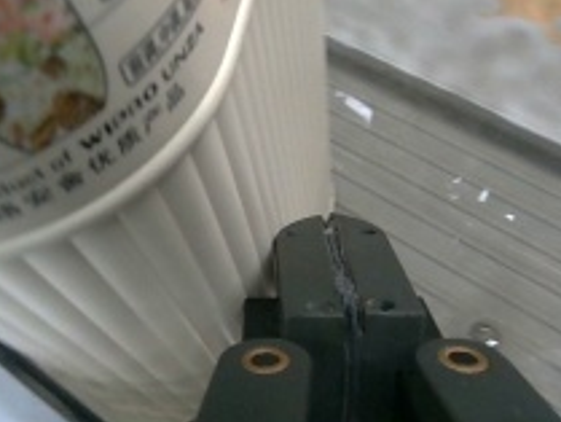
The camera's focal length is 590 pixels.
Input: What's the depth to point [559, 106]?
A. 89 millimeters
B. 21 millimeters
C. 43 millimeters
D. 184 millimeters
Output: D
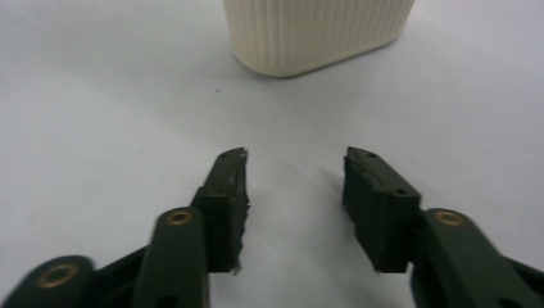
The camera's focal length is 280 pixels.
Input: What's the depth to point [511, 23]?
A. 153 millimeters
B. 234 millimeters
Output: A
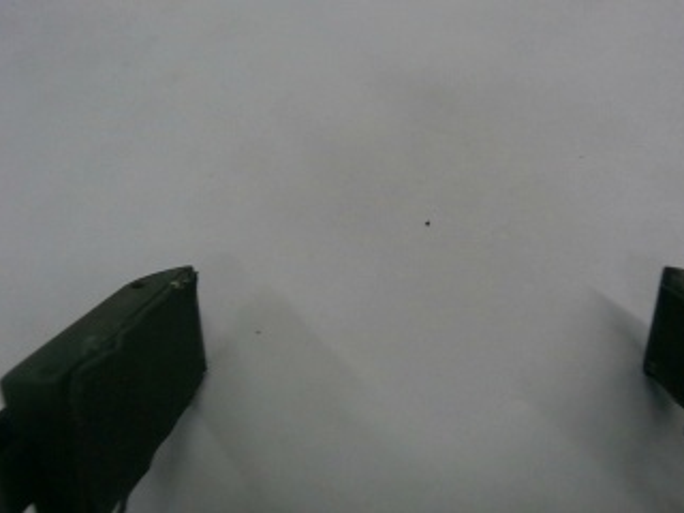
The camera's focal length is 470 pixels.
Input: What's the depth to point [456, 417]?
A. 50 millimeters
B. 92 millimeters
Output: B
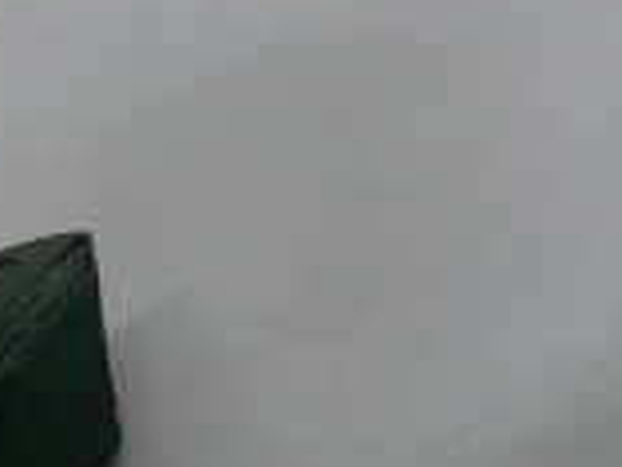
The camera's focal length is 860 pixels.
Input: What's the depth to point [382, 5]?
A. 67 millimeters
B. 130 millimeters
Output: B
